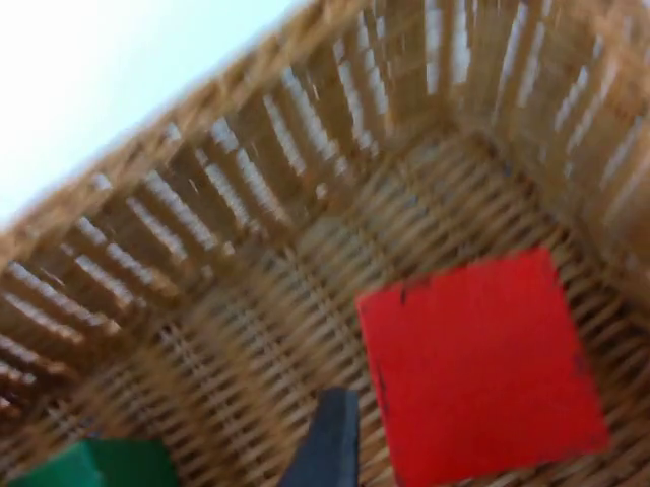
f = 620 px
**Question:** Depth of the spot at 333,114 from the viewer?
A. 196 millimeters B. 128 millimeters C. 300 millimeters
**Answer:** A.

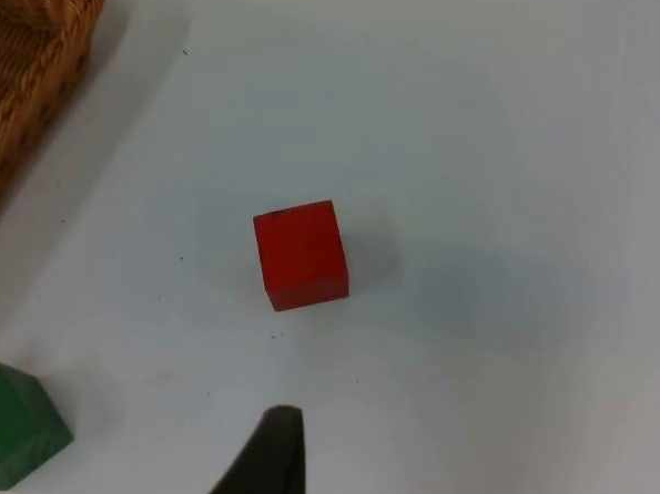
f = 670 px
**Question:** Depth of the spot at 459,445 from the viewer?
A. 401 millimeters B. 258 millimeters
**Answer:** A.

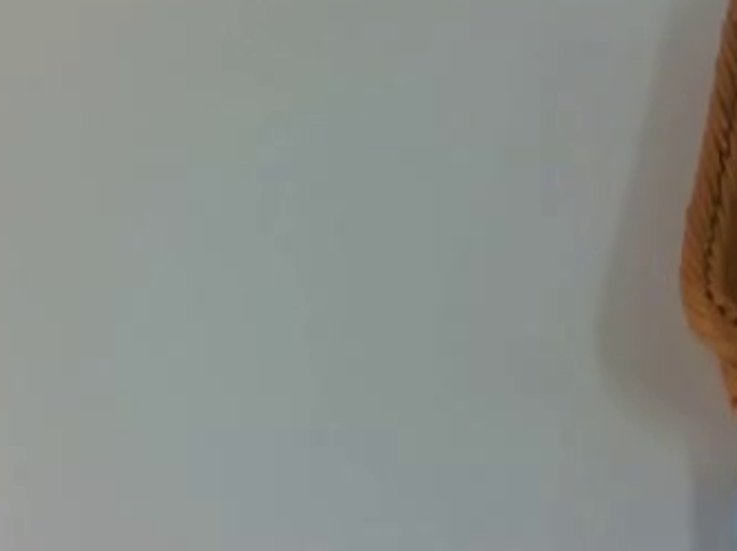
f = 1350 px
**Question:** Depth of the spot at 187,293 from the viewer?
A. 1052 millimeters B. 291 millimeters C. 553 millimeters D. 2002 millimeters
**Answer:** C.

